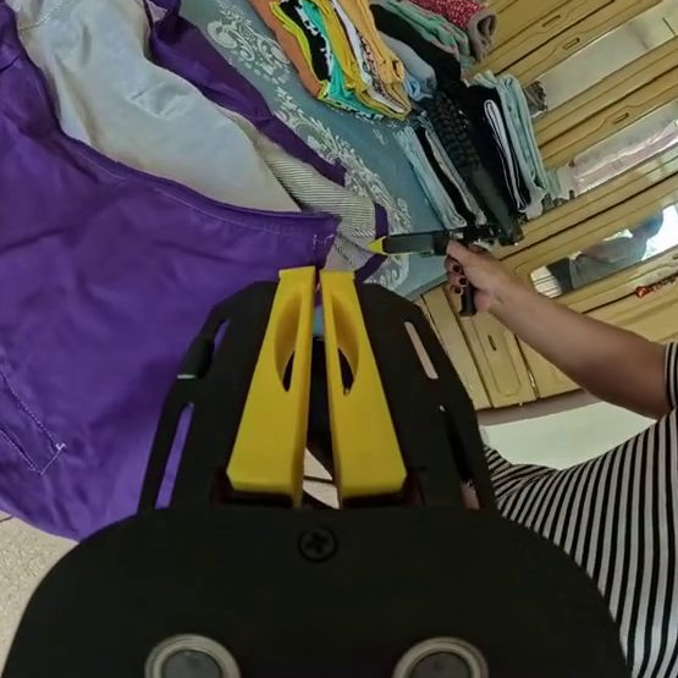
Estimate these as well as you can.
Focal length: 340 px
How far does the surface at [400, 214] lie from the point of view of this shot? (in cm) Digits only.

68.2

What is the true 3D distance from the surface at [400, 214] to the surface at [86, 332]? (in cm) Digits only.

61.8

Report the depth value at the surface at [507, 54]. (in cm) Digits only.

91.9

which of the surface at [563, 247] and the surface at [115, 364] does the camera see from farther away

surface at [563, 247]

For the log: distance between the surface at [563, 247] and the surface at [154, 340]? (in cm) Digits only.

140.3

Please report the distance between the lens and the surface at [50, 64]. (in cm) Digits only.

22.0

